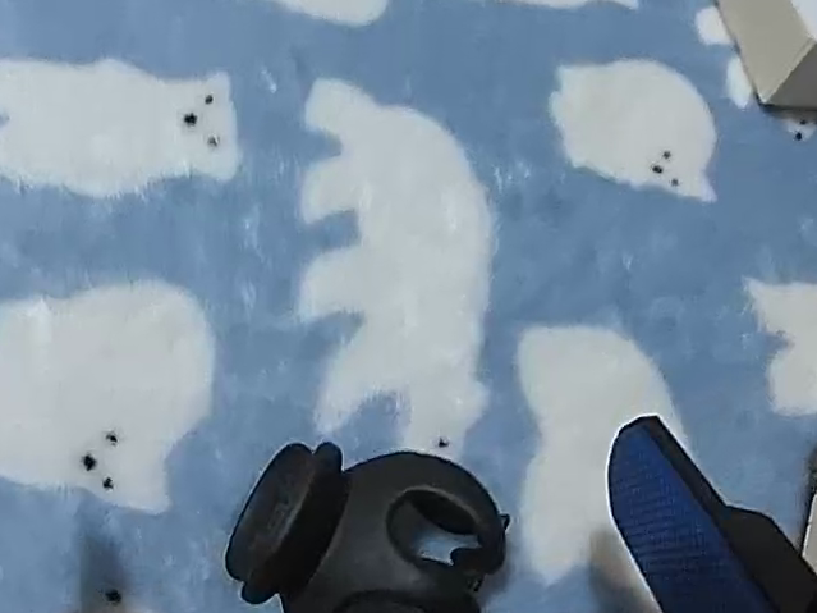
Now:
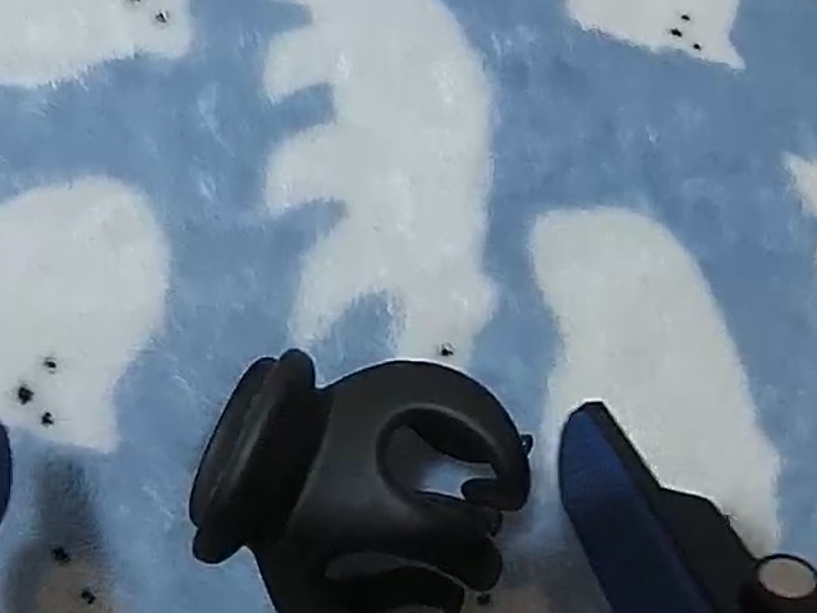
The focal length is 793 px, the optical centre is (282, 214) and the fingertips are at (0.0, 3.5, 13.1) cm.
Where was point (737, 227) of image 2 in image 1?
[695, 340]
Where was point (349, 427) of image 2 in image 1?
[364, 502]
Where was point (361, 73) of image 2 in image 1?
[381, 201]
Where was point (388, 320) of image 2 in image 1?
[395, 415]
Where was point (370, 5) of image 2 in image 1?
[391, 140]
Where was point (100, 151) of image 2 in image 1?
[157, 258]
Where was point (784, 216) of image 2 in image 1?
[739, 332]
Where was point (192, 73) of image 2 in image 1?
[238, 194]
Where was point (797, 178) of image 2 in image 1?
[755, 298]
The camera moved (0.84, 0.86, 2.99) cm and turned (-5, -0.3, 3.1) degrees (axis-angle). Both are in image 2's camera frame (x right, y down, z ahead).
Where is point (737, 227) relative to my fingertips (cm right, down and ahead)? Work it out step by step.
Same point in image 1: (695, 340)
Lens distortion: noticeable, but triangulation still works here
Corrected for the turn = (695, 340) rotated by (5, 0.3, -3.1) degrees = (701, 248)
Parallax in x = 701 - 737 = -36 px
Pixels from centre = 701 - 282 = 419 px
Depth = (focal length * move right - pixels from centre * move ahead) / parallax = (793 * 0.84 - 419 * 2.99) / (-36) = (666.12 - 1252.81) / (-36) = -586.69 / (-36) = 16.3 cm
Right of the camera ≈ 10.6 cm
Down from the camera ≈ 0.3 cm
Offset = (right, down, depth) - fingertips = (10.6, 0.3, 16.3) - (0.0, 3.5, 13.1) = (10.6, -3.2, 3.2) cm
Between the fingers? no
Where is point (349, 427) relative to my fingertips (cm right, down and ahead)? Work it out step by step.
Same point in image 1: (364, 502)
Lens distortion: too large to triangulate
Depth ≈ 11.0 cm
Right of the camera = (x - centre x) * depth / focal length = (349 - 282) * 11.0 / 793 = 0.9 cm
Down from the camera = (y - centre y) * depth / focal length = (427 - 214) * 11.0 / 793 = 3.0 cm
Offset = (right, down, depth) - fingertips = (0.9, 3.0, 11.0) - (0.0, 3.5, 13.1) = (0.9, -0.5, -2.1) cm
Between the fingers? yes
